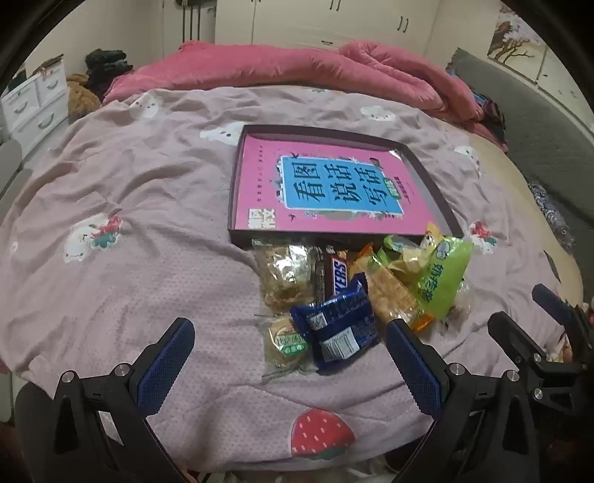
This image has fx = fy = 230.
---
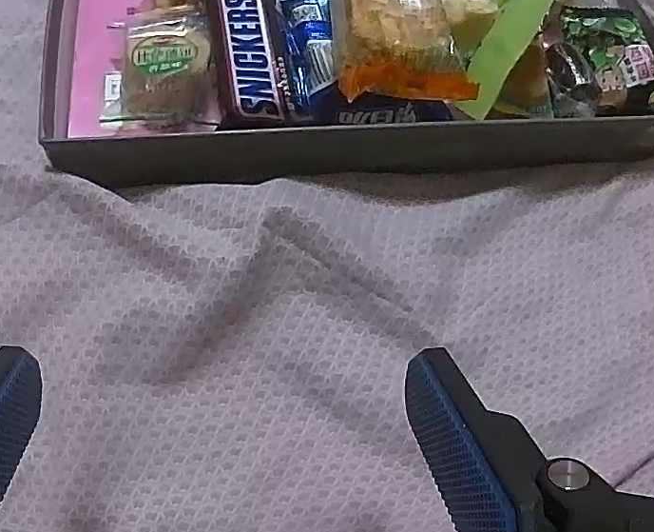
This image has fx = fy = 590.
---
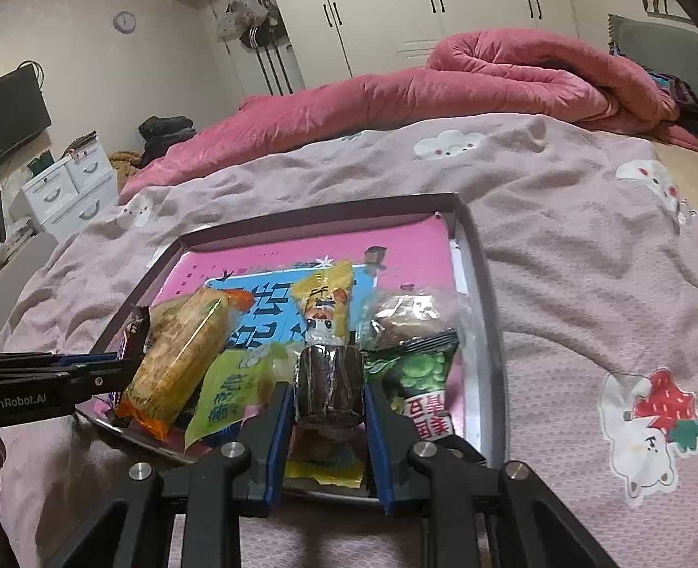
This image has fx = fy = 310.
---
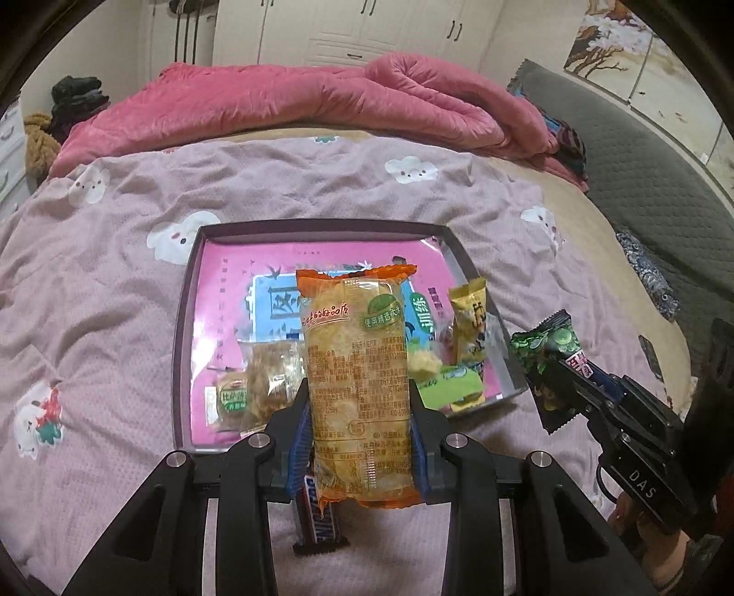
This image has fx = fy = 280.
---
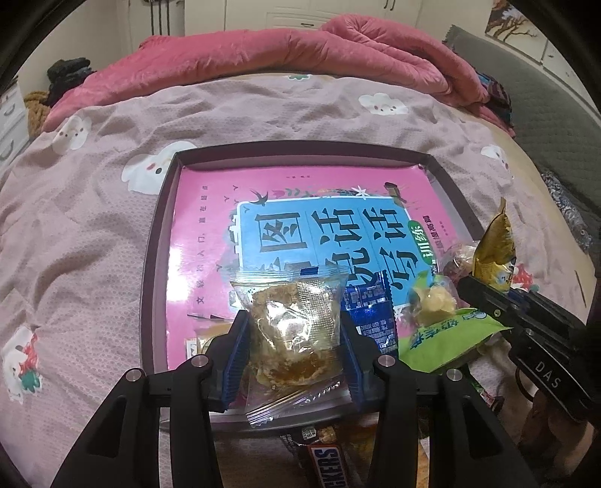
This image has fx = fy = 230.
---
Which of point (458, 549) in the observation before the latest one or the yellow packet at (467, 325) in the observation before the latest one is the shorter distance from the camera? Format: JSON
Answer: {"value": "point (458, 549) in the observation before the latest one"}
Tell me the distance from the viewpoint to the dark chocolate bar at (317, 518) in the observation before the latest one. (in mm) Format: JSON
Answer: {"value_mm": 154}
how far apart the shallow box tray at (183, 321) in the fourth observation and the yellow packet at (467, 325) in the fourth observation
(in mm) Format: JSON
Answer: {"value_mm": 236}
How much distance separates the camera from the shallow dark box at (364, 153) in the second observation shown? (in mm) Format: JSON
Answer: {"value_mm": 217}
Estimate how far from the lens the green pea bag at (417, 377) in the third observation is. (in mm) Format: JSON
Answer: {"value_mm": 120}
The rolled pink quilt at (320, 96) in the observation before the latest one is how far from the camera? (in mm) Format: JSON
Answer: {"value_mm": 506}
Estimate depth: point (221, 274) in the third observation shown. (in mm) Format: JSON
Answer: {"value_mm": 284}
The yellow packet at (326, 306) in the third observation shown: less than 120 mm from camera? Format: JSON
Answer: {"value": false}
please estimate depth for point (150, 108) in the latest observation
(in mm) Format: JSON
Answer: {"value_mm": 237}
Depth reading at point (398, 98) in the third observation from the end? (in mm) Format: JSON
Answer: {"value_mm": 567}
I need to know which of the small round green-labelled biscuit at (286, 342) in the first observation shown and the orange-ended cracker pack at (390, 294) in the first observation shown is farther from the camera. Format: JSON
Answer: {"value": "orange-ended cracker pack"}
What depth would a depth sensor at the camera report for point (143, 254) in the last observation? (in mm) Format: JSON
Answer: {"value_mm": 158}
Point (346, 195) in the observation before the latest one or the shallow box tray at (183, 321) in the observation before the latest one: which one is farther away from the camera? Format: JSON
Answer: {"value": "point (346, 195) in the observation before the latest one"}
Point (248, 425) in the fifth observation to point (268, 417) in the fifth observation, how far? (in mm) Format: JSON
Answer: {"value_mm": 14}
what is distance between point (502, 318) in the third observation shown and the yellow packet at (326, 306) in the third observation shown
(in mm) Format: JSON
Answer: {"value_mm": 107}
